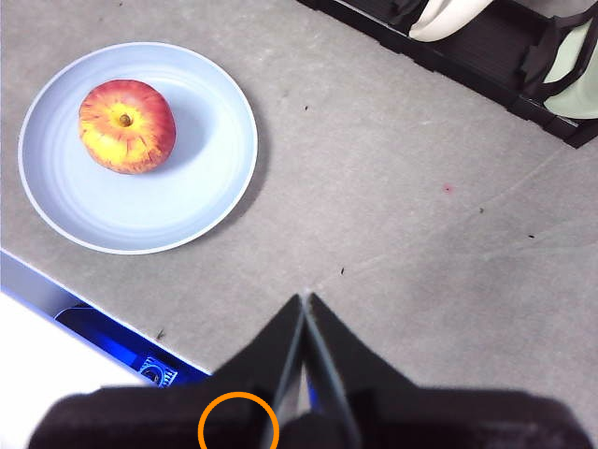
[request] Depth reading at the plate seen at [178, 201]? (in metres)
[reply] 0.369 m
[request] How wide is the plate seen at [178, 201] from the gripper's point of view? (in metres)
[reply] 0.196 m
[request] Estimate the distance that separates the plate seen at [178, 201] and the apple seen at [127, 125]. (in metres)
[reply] 0.081 m
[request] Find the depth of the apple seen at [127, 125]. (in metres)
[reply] 0.310 m
